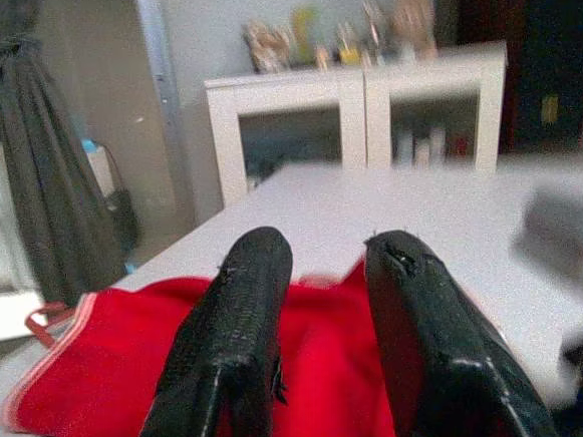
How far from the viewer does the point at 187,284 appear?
1.071ft

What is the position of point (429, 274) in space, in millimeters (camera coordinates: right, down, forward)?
(25, 10, 72)

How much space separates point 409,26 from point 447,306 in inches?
51.65

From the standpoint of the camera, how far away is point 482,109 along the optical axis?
39.76 inches

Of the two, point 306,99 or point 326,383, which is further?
point 306,99

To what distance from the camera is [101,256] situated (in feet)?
3.904

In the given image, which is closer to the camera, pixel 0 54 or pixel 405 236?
pixel 405 236

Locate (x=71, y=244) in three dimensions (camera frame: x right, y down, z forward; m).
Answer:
(-0.642, 0.075, 1.174)

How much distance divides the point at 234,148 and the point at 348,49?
1.679ft

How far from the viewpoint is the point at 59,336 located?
310 mm

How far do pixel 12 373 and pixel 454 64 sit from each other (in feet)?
3.333

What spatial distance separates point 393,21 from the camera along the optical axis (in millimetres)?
1195

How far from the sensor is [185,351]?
0.061 m

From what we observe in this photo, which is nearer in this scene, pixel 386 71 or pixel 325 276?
pixel 325 276

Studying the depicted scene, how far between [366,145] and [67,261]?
3.034ft

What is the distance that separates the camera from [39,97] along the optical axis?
1.032 meters

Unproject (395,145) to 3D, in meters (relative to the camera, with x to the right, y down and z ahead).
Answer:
(0.292, -0.203, 1.132)

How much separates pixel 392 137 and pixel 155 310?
0.950m

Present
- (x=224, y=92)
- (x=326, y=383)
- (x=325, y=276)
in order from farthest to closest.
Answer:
(x=224, y=92)
(x=325, y=276)
(x=326, y=383)

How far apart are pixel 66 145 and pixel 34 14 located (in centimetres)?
33.1

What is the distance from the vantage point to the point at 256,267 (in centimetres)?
7.7

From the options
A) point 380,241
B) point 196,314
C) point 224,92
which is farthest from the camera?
point 224,92

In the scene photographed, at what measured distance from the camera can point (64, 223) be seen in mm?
1149
